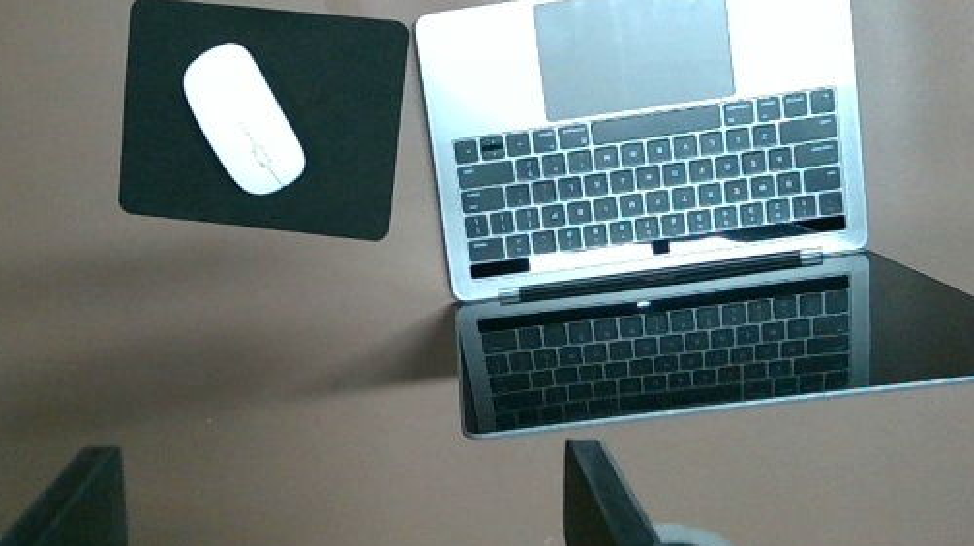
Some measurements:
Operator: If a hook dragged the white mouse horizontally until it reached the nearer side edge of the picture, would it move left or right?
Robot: left
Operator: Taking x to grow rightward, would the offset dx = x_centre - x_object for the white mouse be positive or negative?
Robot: positive
